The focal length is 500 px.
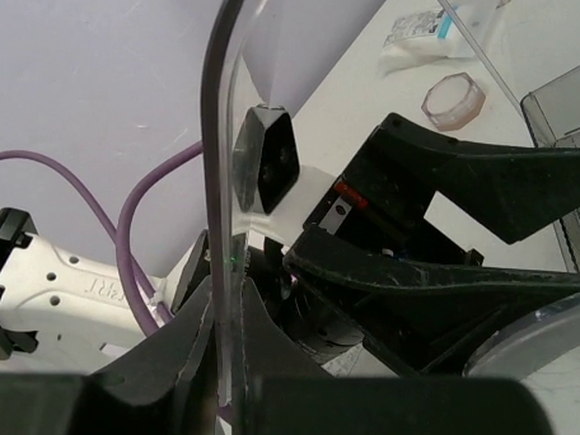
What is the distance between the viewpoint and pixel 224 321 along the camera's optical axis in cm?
10.5

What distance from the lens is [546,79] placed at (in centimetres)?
55.5

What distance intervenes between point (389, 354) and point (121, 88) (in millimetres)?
717

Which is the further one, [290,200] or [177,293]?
[177,293]

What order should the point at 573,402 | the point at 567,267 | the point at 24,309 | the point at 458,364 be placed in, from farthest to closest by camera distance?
the point at 567,267
the point at 573,402
the point at 24,309
the point at 458,364

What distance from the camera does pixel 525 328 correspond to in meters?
0.19

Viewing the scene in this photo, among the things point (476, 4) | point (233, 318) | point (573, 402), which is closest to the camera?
point (233, 318)

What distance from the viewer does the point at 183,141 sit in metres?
0.88

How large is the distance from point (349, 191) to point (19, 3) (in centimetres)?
67.2

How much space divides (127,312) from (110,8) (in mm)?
578

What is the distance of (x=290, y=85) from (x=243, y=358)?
0.88 metres

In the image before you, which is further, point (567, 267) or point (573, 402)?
point (567, 267)

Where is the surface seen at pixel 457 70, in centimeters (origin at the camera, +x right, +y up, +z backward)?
(21.4, 18.9, -66.2)

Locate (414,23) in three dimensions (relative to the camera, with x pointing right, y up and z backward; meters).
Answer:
(0.170, 0.268, -0.708)

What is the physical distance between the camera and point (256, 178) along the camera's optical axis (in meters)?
0.25

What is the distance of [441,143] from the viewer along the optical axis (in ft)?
0.90

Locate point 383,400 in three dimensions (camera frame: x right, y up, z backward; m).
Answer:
(0.006, -0.012, -0.034)

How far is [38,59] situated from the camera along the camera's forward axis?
2.390 ft

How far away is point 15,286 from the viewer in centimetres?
33.8

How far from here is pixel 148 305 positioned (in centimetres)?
34.4

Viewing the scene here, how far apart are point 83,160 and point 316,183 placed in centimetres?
65.3

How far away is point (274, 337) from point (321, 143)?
0.72m

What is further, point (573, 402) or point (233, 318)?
point (573, 402)
